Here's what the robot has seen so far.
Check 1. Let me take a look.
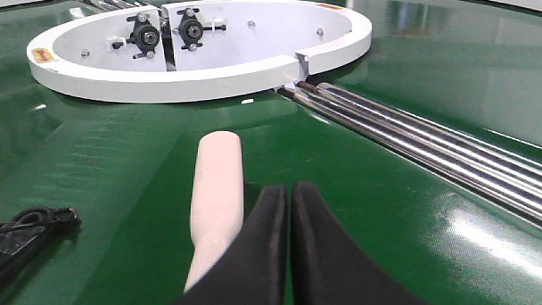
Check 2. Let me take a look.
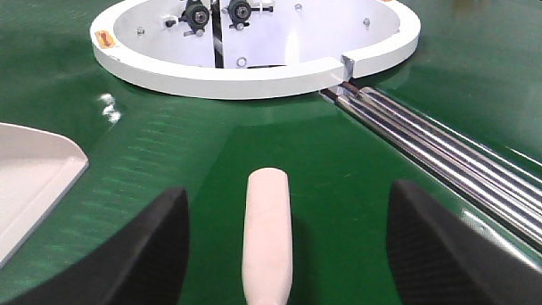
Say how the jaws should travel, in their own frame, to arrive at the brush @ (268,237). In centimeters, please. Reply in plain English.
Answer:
My fingers reach the brush @ (268,237) once I move 1.2cm left, 14.8cm down and 18.3cm forward.
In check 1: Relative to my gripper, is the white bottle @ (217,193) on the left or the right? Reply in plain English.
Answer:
The lateral correction needed for the white bottle @ (217,193) is to the left.
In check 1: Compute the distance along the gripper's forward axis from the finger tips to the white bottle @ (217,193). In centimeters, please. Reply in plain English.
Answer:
The approach-axis offset between the TCP and the white bottle @ (217,193) is 17.6cm.
